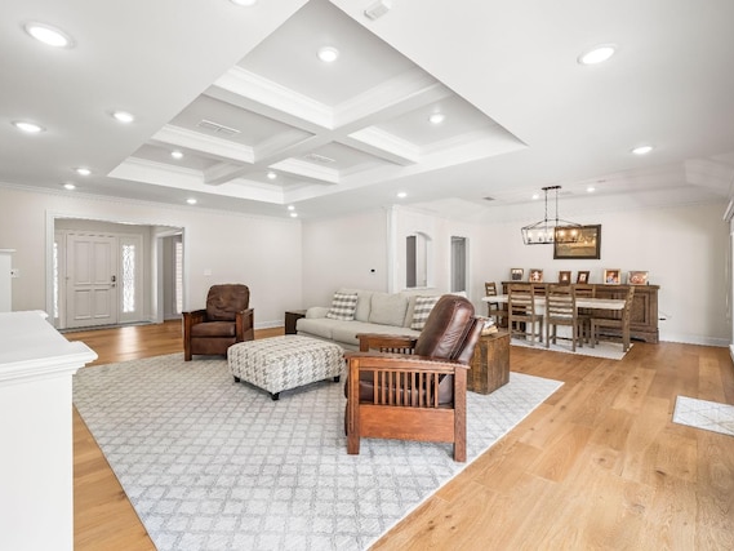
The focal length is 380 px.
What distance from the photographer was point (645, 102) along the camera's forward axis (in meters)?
2.53

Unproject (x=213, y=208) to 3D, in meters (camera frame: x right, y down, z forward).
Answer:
(-2.63, -1.15, 6.42)

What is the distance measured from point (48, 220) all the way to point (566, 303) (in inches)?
283

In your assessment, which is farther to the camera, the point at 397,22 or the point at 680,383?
the point at 680,383

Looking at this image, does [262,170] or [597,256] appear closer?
[262,170]

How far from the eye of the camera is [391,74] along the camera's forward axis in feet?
8.43

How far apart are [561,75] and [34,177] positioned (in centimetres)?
546

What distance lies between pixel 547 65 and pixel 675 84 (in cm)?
88

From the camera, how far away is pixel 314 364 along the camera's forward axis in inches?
137

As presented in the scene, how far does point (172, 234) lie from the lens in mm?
7871

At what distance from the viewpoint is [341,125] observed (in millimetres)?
3072

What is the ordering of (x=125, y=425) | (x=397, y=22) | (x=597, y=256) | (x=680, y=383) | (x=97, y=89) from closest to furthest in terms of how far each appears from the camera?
(x=397, y=22)
(x=97, y=89)
(x=125, y=425)
(x=680, y=383)
(x=597, y=256)

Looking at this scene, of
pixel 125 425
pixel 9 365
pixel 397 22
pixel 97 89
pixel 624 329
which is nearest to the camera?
pixel 9 365

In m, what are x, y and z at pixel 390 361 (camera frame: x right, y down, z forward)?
(0.14, 0.53, 2.32)

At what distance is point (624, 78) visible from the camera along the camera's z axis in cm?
222

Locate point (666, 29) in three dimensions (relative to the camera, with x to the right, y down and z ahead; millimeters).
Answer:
(1375, -1134, 1784)

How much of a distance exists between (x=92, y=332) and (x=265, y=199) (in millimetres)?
4006

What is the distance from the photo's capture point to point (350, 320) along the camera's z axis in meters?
5.32

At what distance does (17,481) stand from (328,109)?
9.36 ft

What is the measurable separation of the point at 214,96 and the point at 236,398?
2402 mm

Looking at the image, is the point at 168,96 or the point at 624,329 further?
the point at 624,329

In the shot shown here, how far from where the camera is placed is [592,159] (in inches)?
150

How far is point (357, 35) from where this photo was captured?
2.15 metres
